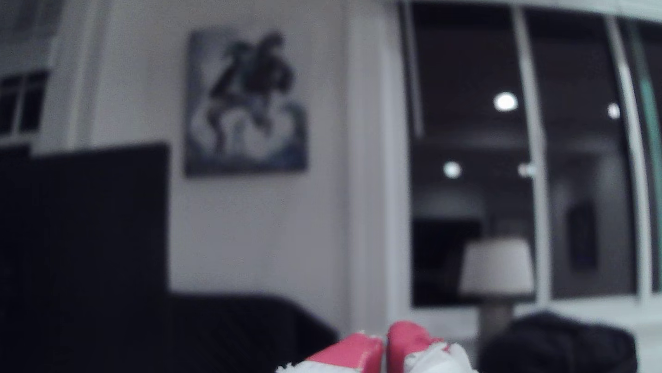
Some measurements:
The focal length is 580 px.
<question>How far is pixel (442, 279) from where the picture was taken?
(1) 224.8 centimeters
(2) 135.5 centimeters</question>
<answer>(2) 135.5 centimeters</answer>
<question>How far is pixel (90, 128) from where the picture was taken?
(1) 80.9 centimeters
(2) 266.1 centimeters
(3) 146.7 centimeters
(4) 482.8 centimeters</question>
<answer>(3) 146.7 centimeters</answer>
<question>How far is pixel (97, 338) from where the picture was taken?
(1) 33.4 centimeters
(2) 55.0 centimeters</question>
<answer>(2) 55.0 centimeters</answer>
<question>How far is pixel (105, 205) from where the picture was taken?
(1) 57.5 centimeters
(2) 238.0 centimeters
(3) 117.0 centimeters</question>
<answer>(1) 57.5 centimeters</answer>
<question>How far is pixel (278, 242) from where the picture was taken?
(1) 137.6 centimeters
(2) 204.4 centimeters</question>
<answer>(1) 137.6 centimeters</answer>
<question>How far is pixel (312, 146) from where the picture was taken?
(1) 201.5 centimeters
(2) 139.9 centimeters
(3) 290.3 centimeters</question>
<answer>(2) 139.9 centimeters</answer>
